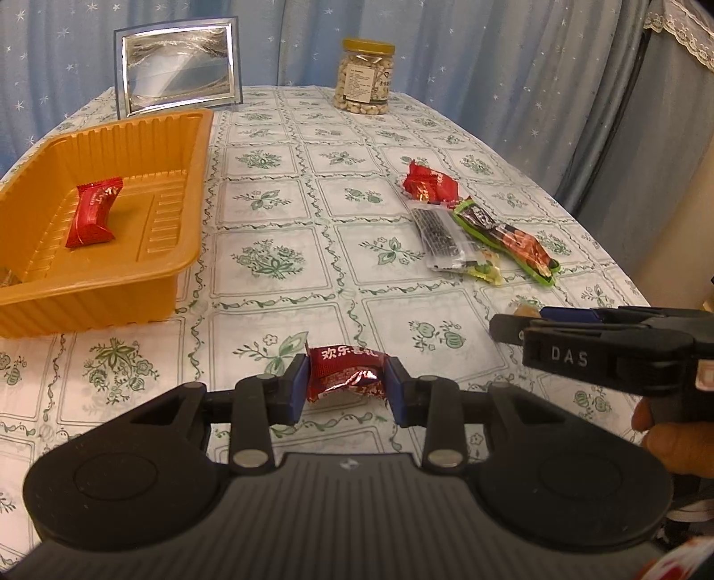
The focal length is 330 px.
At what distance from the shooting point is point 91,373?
0.148 meters

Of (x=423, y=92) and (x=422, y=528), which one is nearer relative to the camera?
(x=422, y=528)

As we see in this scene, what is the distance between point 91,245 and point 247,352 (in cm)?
18.0

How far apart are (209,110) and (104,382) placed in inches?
11.20

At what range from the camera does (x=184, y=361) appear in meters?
0.169

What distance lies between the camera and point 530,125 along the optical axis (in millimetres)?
1011

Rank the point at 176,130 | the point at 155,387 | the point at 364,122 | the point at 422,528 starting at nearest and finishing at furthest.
the point at 422,528 < the point at 155,387 < the point at 176,130 < the point at 364,122

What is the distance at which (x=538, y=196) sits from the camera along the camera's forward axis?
40.5 cm

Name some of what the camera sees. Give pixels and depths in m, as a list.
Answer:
- dark red wrapped candy (346, 372): 0.145 m
- orange tray (133, 147): 0.285 m
- patterned tablecloth (285, 147): 0.379 m
- nut jar (366, 75): 0.486 m

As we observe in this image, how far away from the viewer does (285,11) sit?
55.4 centimetres

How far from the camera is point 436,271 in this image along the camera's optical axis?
0.256 m

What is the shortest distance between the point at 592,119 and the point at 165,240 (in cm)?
139.8

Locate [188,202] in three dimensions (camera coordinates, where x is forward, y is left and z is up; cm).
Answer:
(17.0, 9.1, 4.5)

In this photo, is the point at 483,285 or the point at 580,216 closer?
the point at 483,285

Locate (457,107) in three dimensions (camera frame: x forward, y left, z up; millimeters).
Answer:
(893, -338, 542)

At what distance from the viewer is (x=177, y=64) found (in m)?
0.394

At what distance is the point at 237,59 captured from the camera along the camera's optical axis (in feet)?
1.470

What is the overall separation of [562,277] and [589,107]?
111.3 cm
